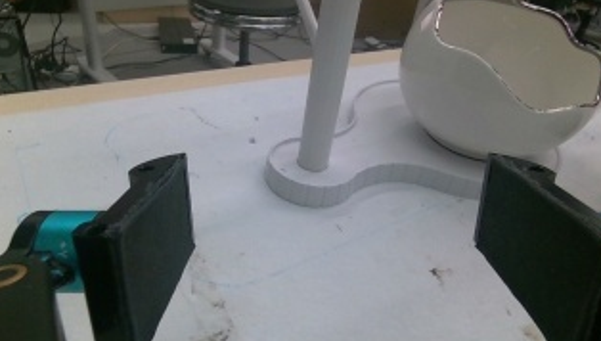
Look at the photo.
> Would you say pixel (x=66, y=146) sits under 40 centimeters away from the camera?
Yes.
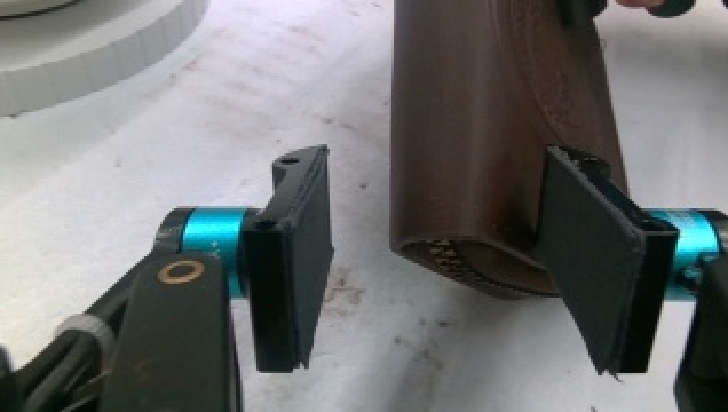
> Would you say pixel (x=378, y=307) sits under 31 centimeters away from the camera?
Yes.
